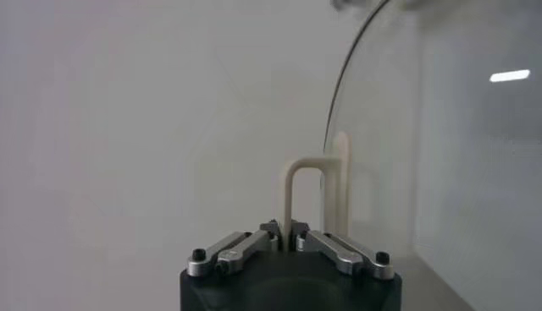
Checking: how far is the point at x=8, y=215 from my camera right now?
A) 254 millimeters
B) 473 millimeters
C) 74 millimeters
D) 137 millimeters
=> B
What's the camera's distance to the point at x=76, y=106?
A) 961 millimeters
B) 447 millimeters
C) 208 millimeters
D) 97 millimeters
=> B
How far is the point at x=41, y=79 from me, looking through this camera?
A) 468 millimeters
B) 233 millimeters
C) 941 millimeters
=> A
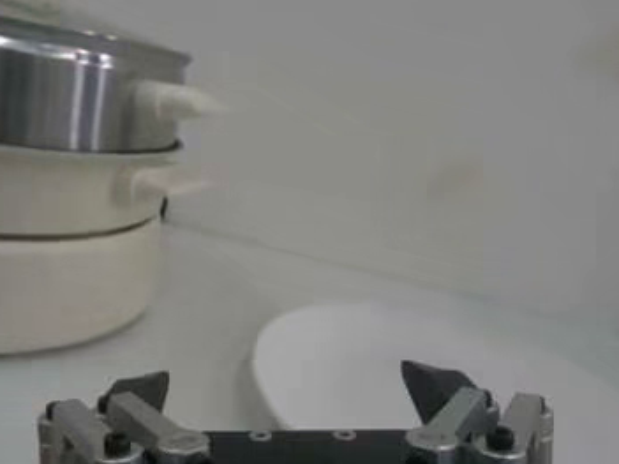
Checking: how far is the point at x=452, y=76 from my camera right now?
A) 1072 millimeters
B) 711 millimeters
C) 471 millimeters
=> B
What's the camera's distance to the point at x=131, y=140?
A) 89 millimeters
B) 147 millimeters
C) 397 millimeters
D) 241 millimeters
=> C
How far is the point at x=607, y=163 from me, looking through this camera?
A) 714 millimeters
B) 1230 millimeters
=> A
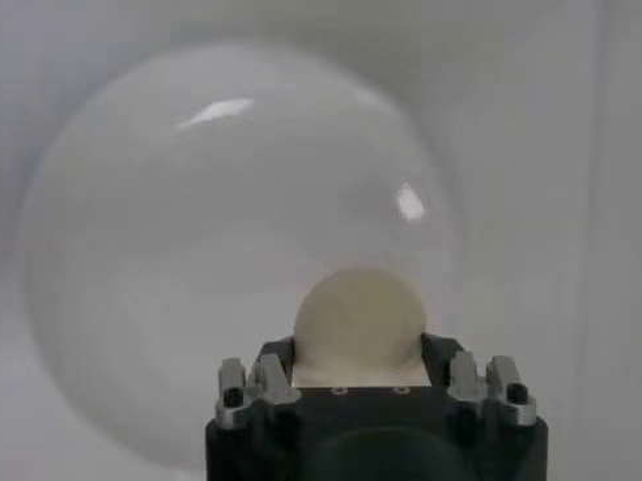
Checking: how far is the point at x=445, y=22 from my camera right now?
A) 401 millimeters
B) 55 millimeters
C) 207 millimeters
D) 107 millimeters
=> A
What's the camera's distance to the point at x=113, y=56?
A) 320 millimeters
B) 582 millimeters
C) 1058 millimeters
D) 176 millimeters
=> A
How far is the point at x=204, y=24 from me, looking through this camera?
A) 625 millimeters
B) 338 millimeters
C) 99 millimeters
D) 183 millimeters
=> B
